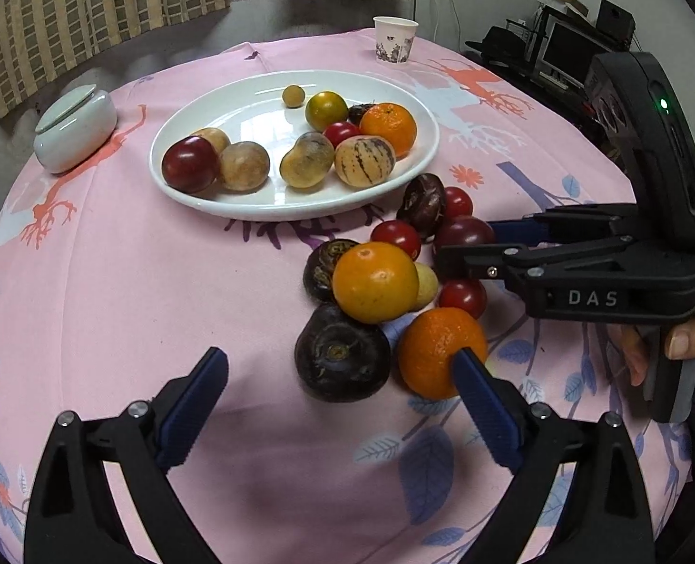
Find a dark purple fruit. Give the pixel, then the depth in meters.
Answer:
[343, 358], 0.131 meters

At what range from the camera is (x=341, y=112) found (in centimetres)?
22.6

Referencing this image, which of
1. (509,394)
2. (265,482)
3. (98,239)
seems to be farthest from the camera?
(98,239)

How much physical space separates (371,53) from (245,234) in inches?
17.64

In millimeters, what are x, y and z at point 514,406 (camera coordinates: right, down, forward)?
(52, 39, 75)

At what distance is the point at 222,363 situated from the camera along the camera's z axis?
4.30 inches

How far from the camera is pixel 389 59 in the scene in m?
0.37

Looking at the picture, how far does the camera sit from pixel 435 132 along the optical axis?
0.691 ft

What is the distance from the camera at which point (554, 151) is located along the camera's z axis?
0.28 meters

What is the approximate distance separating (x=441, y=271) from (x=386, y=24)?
40.8 cm

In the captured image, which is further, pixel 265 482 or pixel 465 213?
pixel 465 213

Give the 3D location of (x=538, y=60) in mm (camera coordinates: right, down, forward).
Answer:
(1049, -1170, 969)

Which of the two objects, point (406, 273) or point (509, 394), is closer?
point (509, 394)

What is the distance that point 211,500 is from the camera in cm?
10.3

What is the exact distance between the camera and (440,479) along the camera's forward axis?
0.12 m

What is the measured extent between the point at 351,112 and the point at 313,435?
255 millimetres

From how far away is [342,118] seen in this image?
0.23m

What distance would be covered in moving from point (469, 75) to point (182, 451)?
56.9 cm
